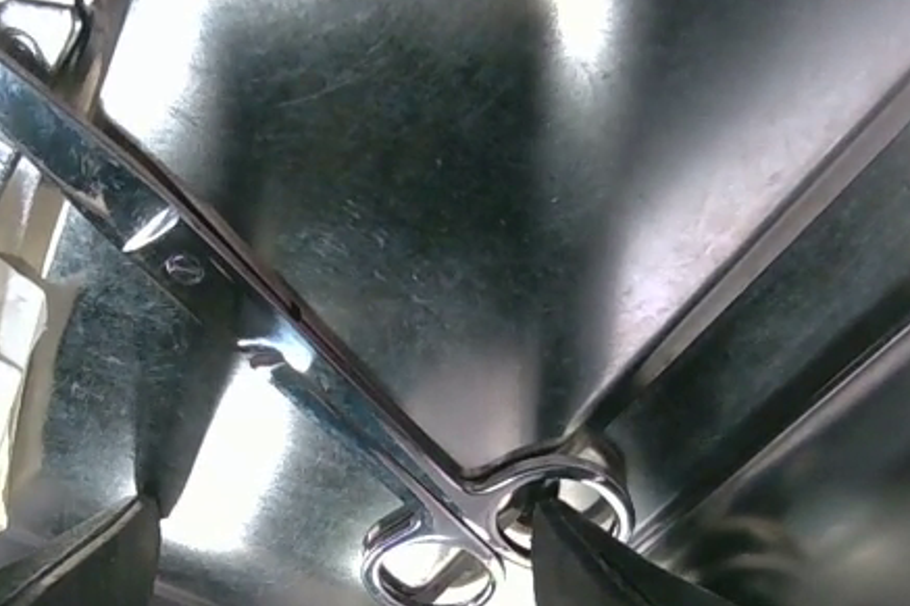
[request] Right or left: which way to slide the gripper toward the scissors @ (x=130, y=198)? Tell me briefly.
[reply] To grasp the scissors @ (x=130, y=198), the jaws have to slide left.
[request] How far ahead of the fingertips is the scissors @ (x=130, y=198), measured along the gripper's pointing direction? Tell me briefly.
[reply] To be level with the scissors @ (x=130, y=198), the gripper must still advance 1.4cm.
